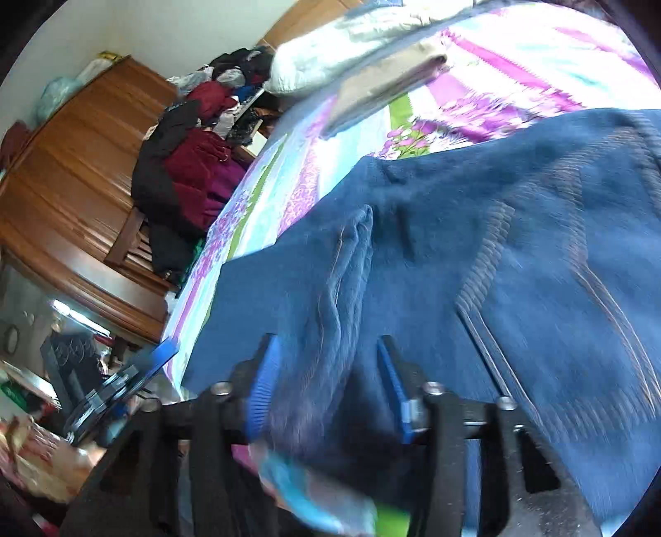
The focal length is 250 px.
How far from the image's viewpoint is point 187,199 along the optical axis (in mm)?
1133

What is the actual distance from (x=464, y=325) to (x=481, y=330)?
0.01 m

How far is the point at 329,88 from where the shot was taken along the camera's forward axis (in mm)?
852

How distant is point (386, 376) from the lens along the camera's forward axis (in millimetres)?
92

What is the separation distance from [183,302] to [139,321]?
1115mm

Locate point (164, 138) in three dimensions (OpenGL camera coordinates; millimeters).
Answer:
(-941, 787, -1100)

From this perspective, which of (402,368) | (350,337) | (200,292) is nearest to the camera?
(402,368)

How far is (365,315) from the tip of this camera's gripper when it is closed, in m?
0.06

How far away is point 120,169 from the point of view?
1.23 metres

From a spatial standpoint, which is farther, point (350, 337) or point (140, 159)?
point (140, 159)

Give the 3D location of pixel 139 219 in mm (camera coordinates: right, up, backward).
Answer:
(-1260, 369, -1341)

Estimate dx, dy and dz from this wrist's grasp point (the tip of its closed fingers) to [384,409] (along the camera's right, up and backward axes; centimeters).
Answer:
(3.2, -4.3, -0.3)

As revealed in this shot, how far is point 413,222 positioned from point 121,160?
6.567 ft

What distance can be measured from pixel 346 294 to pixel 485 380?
12.2cm

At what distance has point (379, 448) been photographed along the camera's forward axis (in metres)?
0.12

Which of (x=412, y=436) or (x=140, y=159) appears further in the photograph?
(x=140, y=159)

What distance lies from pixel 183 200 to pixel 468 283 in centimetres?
134.0

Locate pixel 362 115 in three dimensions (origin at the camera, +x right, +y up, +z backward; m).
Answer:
(0.068, 0.304, -0.420)

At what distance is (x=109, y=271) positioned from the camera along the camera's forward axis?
125.6 cm

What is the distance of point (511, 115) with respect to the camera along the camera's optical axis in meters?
0.16

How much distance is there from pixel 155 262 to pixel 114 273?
1.170 ft

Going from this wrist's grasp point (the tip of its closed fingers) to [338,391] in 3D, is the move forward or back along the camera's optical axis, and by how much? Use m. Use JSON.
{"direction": "forward", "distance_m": 0.030}

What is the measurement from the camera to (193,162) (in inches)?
43.35

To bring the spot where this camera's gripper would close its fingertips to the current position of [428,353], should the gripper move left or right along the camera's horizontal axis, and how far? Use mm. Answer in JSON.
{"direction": "right", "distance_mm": 56}

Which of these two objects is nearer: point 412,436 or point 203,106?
point 412,436

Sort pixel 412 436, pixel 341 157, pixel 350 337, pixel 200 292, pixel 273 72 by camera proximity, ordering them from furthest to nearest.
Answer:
pixel 273 72, pixel 200 292, pixel 341 157, pixel 350 337, pixel 412 436

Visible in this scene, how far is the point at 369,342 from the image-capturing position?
0.17m
